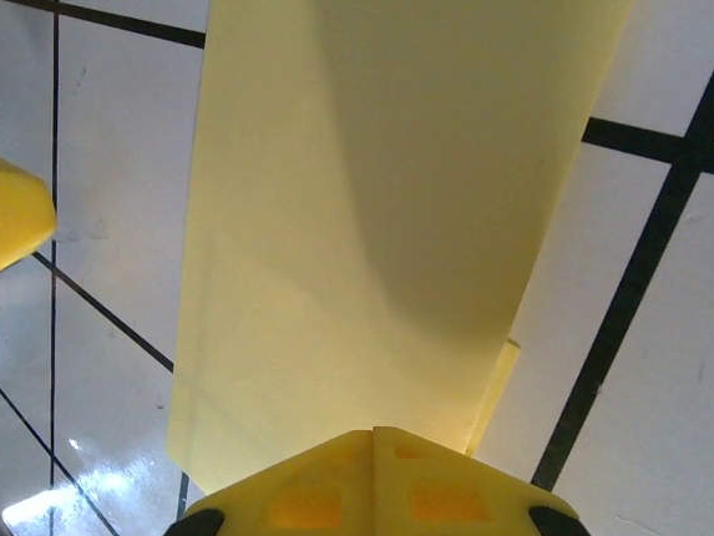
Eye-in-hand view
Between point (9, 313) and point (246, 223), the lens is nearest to point (246, 223).
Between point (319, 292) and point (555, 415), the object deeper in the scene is point (319, 292).
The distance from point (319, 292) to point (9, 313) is 21 cm.
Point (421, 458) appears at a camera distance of 8 cm.
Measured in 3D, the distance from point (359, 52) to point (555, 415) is 8 cm.
